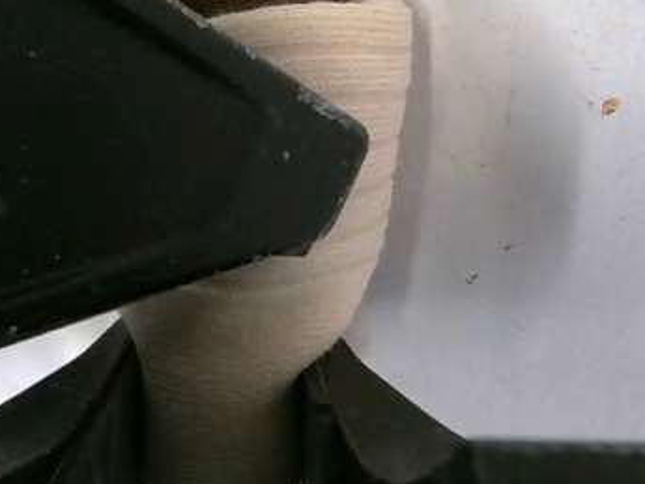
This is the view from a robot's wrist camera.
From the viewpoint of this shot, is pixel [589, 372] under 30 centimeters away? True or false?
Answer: True
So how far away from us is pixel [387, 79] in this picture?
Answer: Pixel [387, 79] is at a depth of 9.9 centimeters.
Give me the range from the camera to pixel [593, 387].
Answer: Relative to the camera, pixel [593, 387] sits at a depth of 13.2 centimeters.
